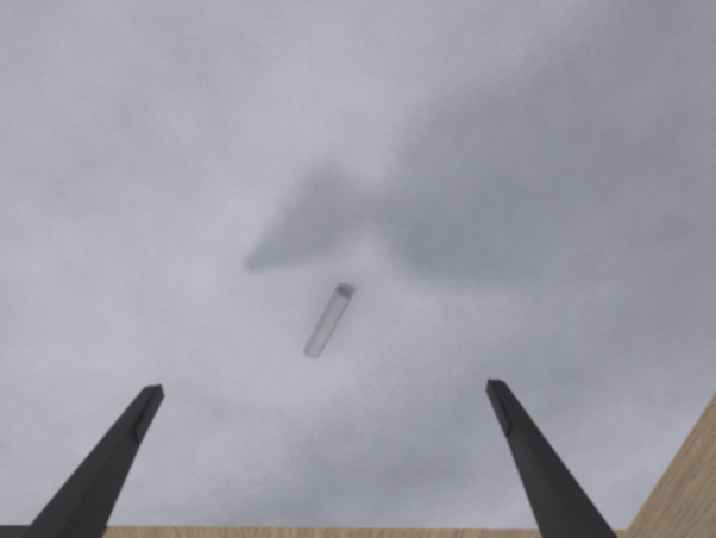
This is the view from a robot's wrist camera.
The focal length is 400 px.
pixel <667, 319> distance from lens (millimeters):
179
pixel <287, 533> vs pixel <454, 231> depth delta (millimeters):
1177
pixel <676, 42> z-depth (millimeters):
127
pixel <452, 433>/pixel <666, 531> closer to camera:
pixel <452, 433>
depth of pixel <318, 31> (millimeters):
121
estimated 3D distance, pixel <318, 31> to pixel <667, 319> (millimeters):
185
3D dist pixel <676, 42> to pixel <287, 533> (millimeters):
1563
